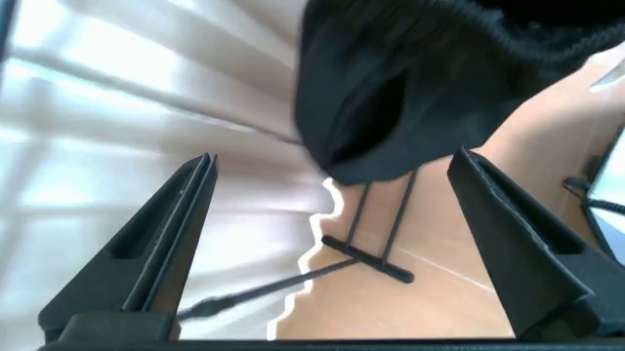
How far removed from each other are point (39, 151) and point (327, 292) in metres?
1.194

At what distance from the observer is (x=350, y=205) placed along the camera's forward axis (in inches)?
55.32

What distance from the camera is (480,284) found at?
1.105 meters

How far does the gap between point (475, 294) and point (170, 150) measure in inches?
42.67

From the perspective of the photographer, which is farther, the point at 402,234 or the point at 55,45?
the point at 402,234

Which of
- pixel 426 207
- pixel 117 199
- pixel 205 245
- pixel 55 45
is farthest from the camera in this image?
pixel 426 207

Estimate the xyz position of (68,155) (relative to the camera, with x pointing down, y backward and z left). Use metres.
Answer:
(-0.039, -0.575, 0.434)

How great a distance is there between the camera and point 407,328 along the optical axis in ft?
4.039

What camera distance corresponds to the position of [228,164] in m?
0.907

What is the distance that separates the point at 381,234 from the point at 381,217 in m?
0.069

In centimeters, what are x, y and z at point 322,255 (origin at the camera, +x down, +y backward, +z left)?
(36.3, -146.8, -6.1)

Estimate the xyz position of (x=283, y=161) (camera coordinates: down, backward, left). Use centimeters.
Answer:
(-5.4, -112.5, 9.0)

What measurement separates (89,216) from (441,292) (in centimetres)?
112.8

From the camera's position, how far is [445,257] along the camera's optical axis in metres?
1.180

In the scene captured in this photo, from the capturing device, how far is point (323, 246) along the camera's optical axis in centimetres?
147.0

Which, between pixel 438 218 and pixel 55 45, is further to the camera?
pixel 438 218

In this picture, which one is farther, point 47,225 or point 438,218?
point 438,218

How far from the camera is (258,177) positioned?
3.406ft

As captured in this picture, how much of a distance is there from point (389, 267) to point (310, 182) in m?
0.469

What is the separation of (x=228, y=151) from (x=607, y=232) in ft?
3.147

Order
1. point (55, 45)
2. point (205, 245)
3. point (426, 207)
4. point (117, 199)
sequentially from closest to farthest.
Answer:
point (55, 45)
point (117, 199)
point (205, 245)
point (426, 207)

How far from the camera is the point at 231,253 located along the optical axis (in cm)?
103.5

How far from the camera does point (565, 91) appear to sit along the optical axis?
3.346ft
